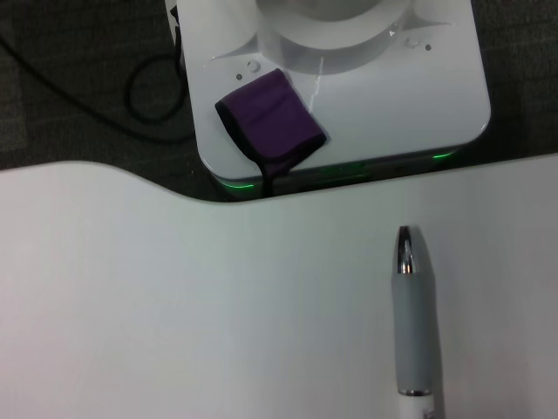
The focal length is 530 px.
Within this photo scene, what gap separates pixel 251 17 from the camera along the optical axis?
0.652m

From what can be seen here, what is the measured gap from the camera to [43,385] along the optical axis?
186 mm

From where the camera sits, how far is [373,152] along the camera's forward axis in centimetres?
69.1

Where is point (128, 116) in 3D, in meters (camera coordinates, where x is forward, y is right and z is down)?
(0.994, -0.292, -0.177)

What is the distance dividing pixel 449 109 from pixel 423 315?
56.5 cm

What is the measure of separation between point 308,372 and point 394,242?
5.5 centimetres

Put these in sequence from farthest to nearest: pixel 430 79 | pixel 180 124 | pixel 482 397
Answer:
1. pixel 180 124
2. pixel 430 79
3. pixel 482 397

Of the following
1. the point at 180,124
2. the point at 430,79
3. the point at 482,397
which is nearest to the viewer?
the point at 482,397

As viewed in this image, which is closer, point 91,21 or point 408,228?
point 408,228

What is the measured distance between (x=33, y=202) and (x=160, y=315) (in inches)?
2.43

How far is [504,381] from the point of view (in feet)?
0.605

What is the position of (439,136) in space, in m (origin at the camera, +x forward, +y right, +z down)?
(0.691, 0.202, -0.097)

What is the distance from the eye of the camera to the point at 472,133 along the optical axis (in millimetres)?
691

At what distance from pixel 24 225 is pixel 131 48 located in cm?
89.2

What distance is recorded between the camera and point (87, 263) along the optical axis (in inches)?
7.48

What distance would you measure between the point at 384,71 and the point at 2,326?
60.1 cm

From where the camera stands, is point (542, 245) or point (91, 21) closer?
point (542, 245)

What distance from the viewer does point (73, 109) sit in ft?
3.283

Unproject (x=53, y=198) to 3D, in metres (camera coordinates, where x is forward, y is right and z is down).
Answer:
(0.192, -0.083, -0.004)

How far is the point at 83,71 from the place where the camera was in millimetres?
1005

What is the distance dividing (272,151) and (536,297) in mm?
510

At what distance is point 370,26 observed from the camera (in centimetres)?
60.3

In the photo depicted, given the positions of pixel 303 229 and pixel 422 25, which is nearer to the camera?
pixel 303 229
